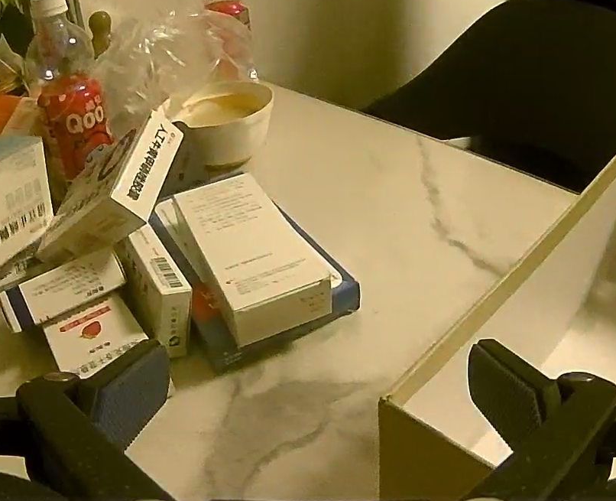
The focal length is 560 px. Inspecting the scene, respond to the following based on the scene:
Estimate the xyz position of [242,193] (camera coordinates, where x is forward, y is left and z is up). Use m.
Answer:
(0.404, 0.046, 0.040)

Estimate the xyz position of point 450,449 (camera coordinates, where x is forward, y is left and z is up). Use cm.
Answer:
(16.4, -4.3, -6.1)

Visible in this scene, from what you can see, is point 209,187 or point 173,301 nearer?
point 173,301

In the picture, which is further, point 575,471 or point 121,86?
point 121,86

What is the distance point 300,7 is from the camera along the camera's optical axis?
0.873 meters

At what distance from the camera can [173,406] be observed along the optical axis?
32.6 centimetres

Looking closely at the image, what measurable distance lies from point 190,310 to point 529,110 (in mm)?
633

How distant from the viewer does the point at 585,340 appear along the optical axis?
1.082ft

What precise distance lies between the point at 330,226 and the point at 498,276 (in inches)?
5.62

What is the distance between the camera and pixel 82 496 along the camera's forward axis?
63 millimetres

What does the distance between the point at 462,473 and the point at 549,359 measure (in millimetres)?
185

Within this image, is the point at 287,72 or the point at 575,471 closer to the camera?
the point at 575,471

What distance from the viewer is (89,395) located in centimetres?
9.4

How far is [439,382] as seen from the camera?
7.99 inches

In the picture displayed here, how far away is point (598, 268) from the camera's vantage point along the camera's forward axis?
13.74 inches

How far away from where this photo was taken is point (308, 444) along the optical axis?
0.979 ft

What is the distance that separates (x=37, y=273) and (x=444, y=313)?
0.896 ft

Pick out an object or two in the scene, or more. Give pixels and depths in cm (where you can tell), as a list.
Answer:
- pale bowl (231, 120)
- white marble-look table (391, 174): 52.7 cm
- open cardboard box (582, 265): 30.8 cm
